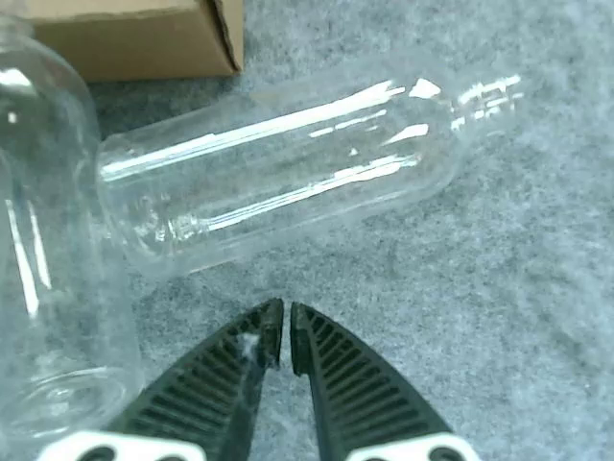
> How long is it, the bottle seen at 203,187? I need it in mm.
about 142 mm
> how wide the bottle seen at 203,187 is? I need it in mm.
about 49 mm
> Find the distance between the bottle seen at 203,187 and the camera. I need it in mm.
about 143 mm
